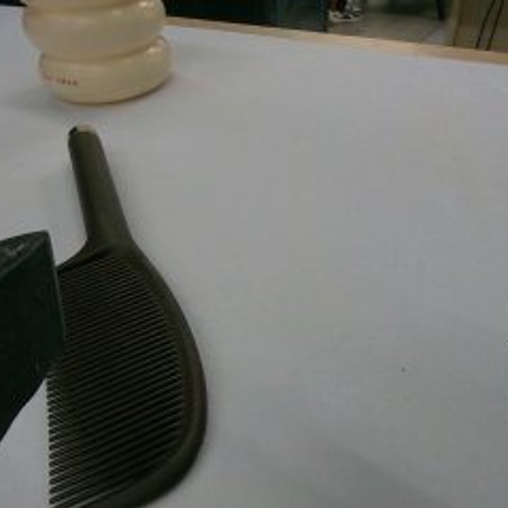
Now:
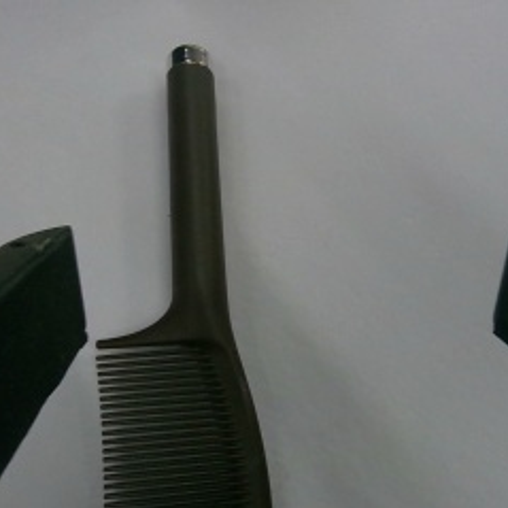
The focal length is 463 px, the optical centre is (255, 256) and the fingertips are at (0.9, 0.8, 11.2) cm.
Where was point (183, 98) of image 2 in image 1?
[80, 152]
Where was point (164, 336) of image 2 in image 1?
[85, 255]
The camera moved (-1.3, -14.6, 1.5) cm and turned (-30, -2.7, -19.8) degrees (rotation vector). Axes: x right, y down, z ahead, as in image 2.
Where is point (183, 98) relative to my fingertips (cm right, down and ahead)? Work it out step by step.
Same point in image 1: (80, 152)
Lens distortion: small
Without the rotation = (80, 152) rotated by (30, 2.7, 19.8) degrees = (158, -240)
Disparity in y = -240 - 98 = -338 px
Pixels from centre = -240 - 256 = -496 px
Depth = (focal length · move down - pixels from centre · move ahead) / disparity = (463 · (-14.6) - (-496) · 1.5) / (-338) = (-6759.8 - (-744)) / (-338) = -6015.8 / (-338) = 17.8 cm
Right of the camera = (x - centre x) · depth / focal length = (183 - 255) · 17.8 / 463 = -2.8 cm
Down from the camera = (y - centre y) · depth / focal length = (98 - 256) · 17.8 / 463 = -6.1 cm
Offset = (right, down, depth) - fingertips = (-2.8, -6.1, 17.8) - (0.9, 0.8, 11.2) = (-3.7, -6.9, 6.6) cm
Would closing now pinch that exact spot? no
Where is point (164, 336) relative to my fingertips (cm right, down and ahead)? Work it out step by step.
Same point in image 1: (85, 255)
Lens distortion: small
Without the rotation = (85, 255) rotated by (30, 2.7, 19.8) degrees = (139, -75)
Disparity in y = -75 - 336 = -411 px
Pixels from centre = -75 - 256 = -331 px
Depth = (focal length · move down - pixels from centre · move ahead) / disparity = (463 · (-14.6) - (-331) · 1.5) / (-411) = (-6759.8 - (-496.5)) / (-411) = -6263.3 / (-411) = 15.2 cm
Right of the camera = (x - centre x) · depth / focal length = (164 - 255) · 15.2 / 463 = -3.0 cm
Down from the camera = (y - centre y) · depth / focal length = (336 - 256) · 15.2 / 463 = 2.6 cm
Offset = (right, down, depth) - fingertips = (-3.0, 2.6, 15.2) - (0.9, 0.8, 11.2) = (-3.9, 1.8, 4.0) cm
Would closing now pinch that exact spot? no
